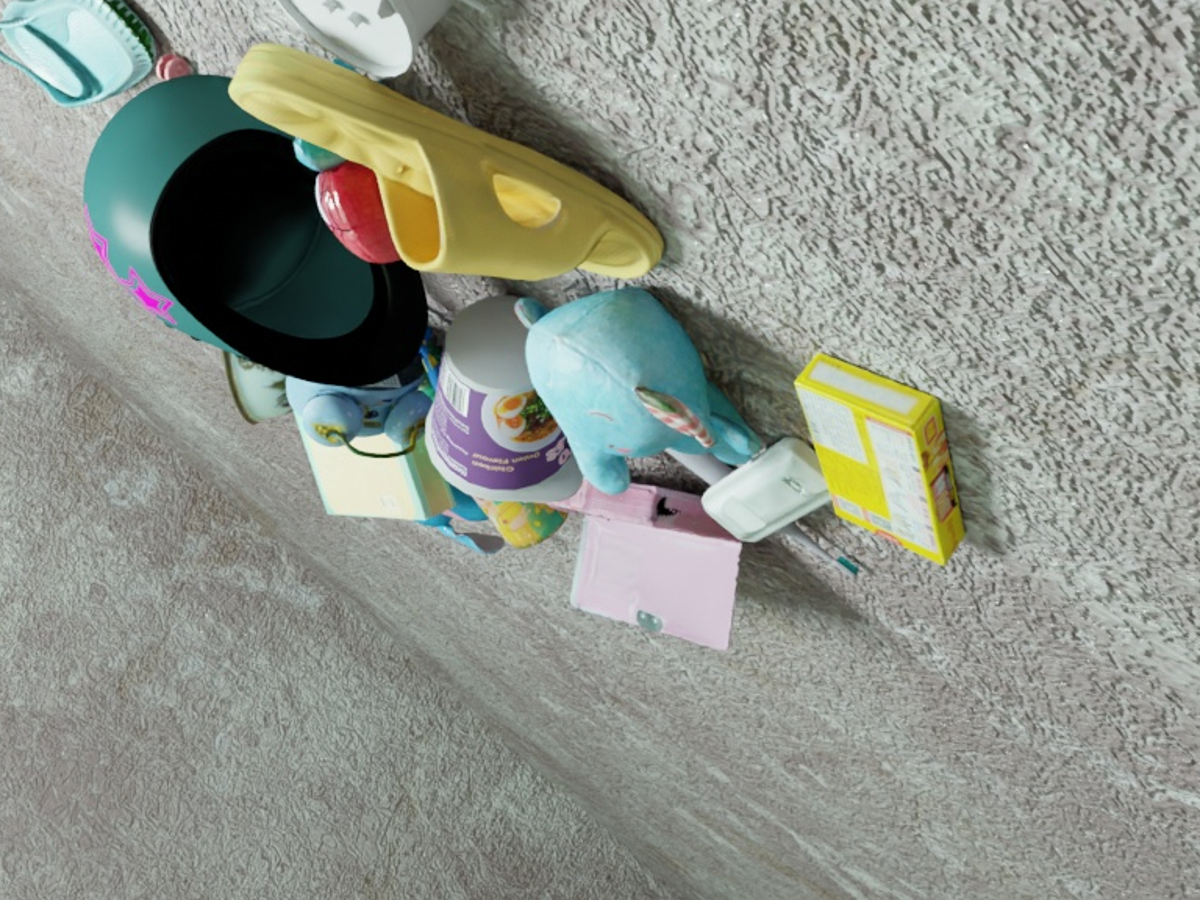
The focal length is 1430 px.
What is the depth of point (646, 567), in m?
1.10
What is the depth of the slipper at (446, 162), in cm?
81.6
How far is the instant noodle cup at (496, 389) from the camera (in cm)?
104.8
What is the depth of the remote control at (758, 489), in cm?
96.0
